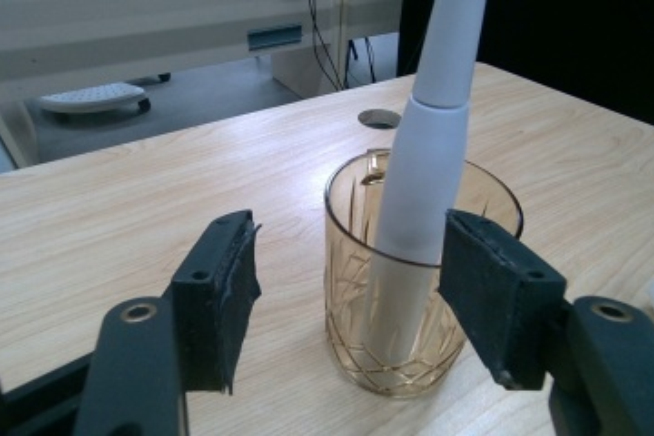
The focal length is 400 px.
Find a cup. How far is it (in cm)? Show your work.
Position in the image: (406, 378)
Edges: (335, 173), (417, 395)
Apparent size = sqrt((417 - 335)^2 + (395 - 173)^2) = 237 px
Actual size ≈ 11.8 cm
Distance = focal length * actual size / apparent size = 400 * 11.8 / 237 = 19.9 cm
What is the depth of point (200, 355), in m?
0.075
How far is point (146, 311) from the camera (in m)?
0.069
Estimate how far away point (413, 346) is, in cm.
17.2
